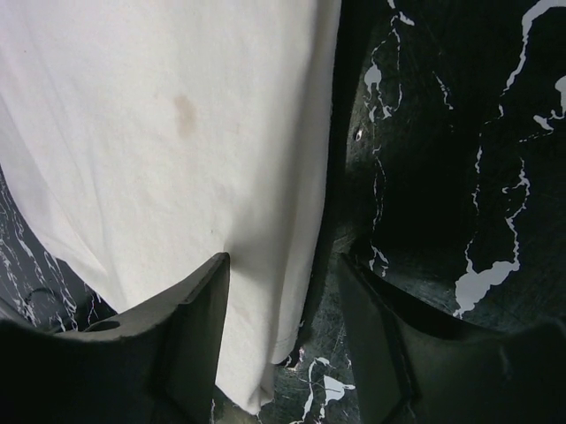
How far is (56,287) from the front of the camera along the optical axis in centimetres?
37.9

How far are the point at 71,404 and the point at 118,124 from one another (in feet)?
0.437

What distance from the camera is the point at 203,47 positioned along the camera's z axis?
0.119 meters

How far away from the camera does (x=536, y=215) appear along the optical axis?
109mm

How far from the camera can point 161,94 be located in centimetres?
13.6

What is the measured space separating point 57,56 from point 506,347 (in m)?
0.193

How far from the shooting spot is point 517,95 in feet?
0.325

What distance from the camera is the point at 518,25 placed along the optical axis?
0.093 metres

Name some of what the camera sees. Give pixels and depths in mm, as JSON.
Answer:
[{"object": "cream t-shirt", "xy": [177, 132], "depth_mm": 140}]

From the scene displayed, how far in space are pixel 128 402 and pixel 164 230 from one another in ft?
0.360

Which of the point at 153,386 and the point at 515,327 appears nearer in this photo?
the point at 153,386

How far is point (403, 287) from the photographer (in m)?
0.145

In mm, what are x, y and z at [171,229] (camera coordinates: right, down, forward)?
(-54, 6, 161)

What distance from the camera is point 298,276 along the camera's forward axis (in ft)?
0.478

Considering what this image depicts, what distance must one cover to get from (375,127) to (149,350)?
0.101m

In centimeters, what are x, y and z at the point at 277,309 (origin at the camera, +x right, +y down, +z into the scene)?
(-0.4, 4.1, 15.1)

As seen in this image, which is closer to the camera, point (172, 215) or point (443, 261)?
point (443, 261)

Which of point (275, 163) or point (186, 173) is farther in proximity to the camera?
point (186, 173)
